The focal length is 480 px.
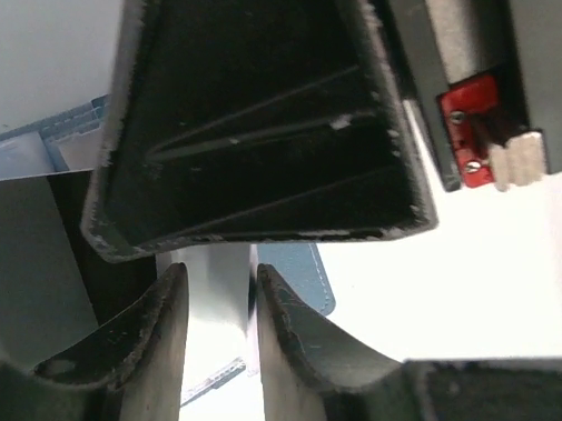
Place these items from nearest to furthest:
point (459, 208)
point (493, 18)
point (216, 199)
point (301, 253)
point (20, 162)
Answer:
point (493, 18), point (216, 199), point (20, 162), point (301, 253), point (459, 208)

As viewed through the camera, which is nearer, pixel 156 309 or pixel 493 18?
pixel 493 18

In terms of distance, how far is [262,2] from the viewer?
72 millimetres

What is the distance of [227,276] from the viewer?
0.165 metres

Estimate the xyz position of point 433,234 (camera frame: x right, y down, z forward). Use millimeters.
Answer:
(68, 11, 226)

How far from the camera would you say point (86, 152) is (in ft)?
0.452

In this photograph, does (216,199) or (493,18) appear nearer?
(493,18)

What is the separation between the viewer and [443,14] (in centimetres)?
6.9

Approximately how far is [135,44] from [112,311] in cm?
9.2

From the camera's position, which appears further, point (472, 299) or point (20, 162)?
point (472, 299)

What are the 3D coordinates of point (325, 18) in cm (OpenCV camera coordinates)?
(0.6, -2.8, 7.1)

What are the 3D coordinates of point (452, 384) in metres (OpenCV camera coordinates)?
(0.012, 0.012, 0.034)

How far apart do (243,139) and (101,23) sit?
83 millimetres

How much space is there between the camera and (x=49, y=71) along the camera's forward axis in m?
0.131

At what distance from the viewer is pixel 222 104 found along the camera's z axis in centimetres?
8.3

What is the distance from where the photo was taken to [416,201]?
0.080 metres

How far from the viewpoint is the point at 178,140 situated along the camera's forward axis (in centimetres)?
8.9

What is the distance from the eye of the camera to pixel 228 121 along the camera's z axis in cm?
8.4

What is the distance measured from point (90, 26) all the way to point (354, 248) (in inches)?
5.06

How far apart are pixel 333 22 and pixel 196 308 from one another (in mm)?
114

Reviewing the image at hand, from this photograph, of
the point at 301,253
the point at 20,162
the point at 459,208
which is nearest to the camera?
the point at 20,162

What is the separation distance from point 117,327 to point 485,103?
7.6cm
